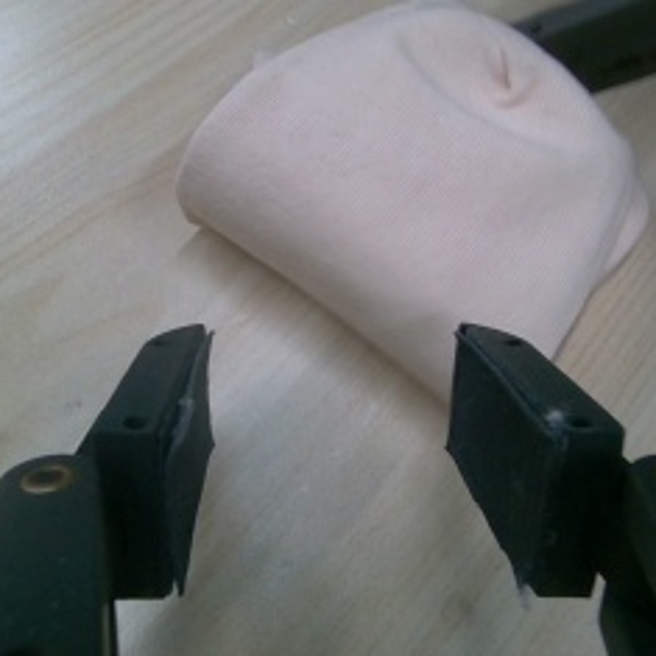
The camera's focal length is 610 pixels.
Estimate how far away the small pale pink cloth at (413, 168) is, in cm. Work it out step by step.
Real size ≈ 6.9 cm
Opposite edges: (266, 63), (587, 291)
Apparent size = sqrt((587 - 266)^2 + (291 - 63)^2) = 394 px
Distance from the camera = focal length * real size / apparent size = 610 * 6.9 / 394 = 10.7 cm
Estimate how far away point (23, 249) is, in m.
0.142
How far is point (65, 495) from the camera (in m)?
0.066
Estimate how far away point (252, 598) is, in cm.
11.1
